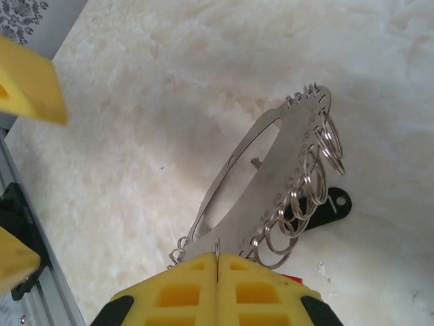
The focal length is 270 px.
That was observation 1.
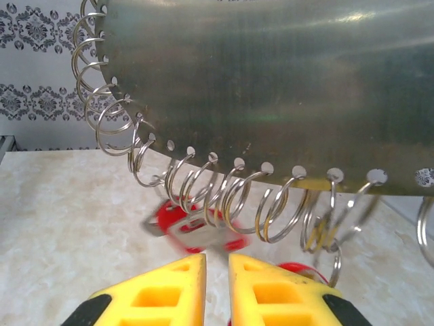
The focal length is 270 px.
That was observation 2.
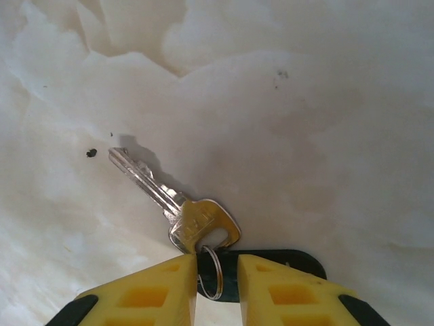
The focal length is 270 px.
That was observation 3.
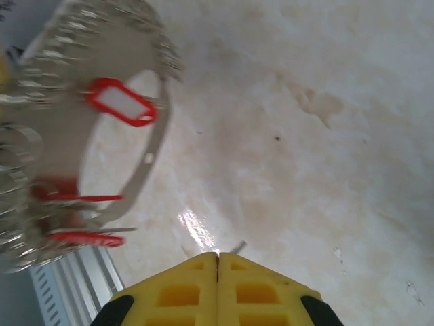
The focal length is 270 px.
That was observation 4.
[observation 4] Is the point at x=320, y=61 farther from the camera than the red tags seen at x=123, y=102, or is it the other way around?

The point at x=320, y=61.

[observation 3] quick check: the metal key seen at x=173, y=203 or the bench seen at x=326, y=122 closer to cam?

The bench.

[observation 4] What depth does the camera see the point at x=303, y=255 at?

22.2 cm.

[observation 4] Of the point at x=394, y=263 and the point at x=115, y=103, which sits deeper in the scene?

The point at x=394, y=263.

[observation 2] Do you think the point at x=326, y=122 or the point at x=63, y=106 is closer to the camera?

The point at x=326, y=122.

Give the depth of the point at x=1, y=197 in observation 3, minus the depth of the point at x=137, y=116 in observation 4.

-4.0 cm.

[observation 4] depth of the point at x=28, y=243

13.4 cm.

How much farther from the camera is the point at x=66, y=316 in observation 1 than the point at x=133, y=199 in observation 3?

19.1 cm.

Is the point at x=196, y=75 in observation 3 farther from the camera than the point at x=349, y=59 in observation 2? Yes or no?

Yes.

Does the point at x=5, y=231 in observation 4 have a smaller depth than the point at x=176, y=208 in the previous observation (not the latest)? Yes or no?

No.

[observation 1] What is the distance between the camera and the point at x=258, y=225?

11.2 cm.

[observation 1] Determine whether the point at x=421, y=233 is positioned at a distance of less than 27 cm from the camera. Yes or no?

Yes.

